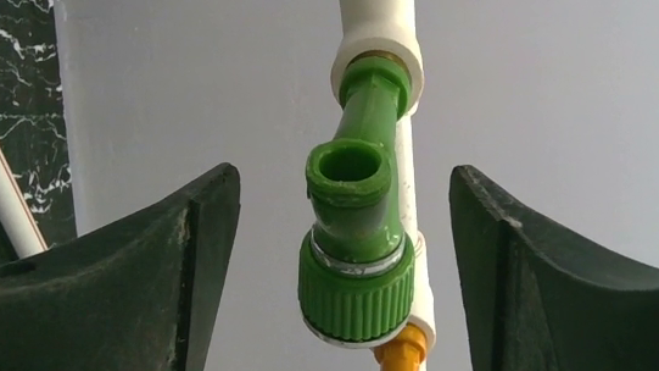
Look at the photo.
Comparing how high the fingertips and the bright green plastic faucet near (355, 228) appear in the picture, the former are higher.
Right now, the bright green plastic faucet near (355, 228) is 1.6 centimeters from the gripper tips.
